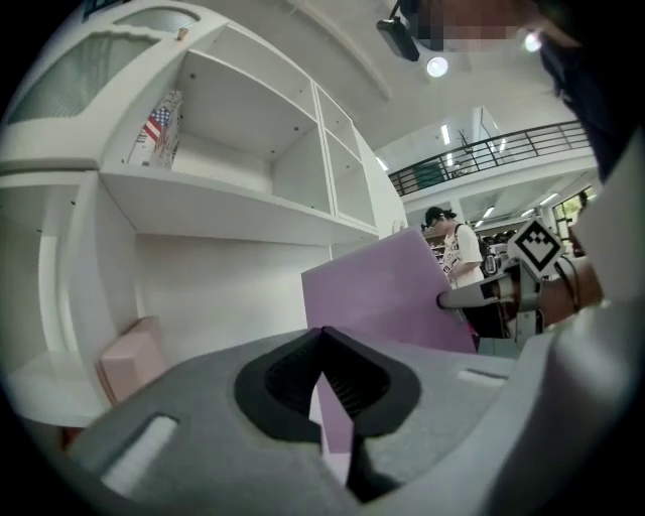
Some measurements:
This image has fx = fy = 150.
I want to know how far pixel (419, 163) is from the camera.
around 338 centimetres
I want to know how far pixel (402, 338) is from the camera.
around 20 centimetres
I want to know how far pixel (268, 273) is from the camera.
around 49 centimetres
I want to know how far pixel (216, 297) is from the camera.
around 36 centimetres
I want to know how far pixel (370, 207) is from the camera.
around 57 centimetres
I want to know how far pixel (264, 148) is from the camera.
around 44 centimetres
